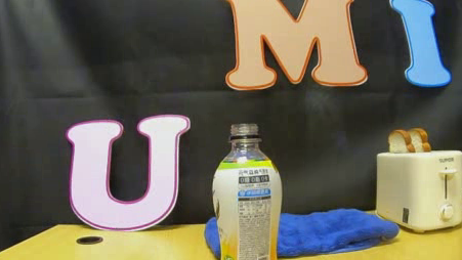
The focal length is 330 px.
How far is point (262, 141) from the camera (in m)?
0.71
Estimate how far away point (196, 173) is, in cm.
72.1
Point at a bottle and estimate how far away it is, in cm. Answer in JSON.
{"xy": [249, 187], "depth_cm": 26.0}
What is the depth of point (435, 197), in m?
0.47
